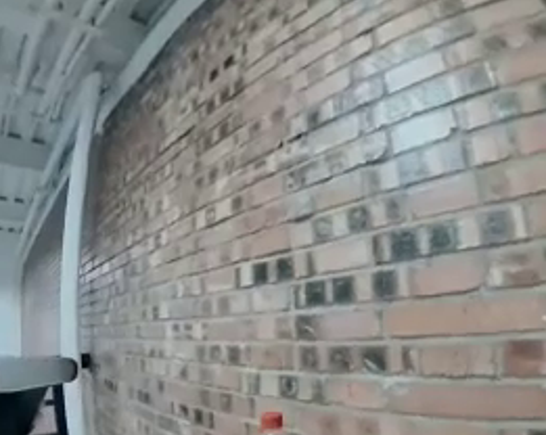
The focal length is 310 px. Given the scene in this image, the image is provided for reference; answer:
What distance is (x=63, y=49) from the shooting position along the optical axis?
168.3cm

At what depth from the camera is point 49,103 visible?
211.0 centimetres

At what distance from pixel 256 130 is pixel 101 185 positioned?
135.5 cm

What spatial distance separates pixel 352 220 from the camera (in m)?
0.563

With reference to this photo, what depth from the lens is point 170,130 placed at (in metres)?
1.194

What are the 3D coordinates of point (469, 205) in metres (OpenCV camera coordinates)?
(0.290, -0.027, 0.425)

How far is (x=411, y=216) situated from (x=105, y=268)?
4.856 feet

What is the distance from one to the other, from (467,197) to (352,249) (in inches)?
8.37

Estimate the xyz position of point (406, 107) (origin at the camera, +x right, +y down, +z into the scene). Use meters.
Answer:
(0.231, -0.201, 0.535)

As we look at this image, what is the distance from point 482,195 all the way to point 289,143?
42.5cm

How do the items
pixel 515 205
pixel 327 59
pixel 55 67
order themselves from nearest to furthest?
pixel 515 205, pixel 327 59, pixel 55 67

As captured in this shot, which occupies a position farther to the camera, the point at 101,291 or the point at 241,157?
the point at 101,291

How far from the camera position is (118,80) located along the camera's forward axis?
6.452ft

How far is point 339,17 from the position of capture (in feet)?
2.298

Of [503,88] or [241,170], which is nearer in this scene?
[503,88]

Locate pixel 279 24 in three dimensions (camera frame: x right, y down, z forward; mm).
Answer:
(11, -545, 858)

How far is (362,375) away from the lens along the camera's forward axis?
0.476 m

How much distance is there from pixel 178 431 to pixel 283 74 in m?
1.069

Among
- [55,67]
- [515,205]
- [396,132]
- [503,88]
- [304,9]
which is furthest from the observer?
[55,67]

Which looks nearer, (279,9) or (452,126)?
(452,126)

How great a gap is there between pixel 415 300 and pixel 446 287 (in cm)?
5.4

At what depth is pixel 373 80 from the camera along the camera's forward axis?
598mm

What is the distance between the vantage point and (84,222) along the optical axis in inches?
76.17
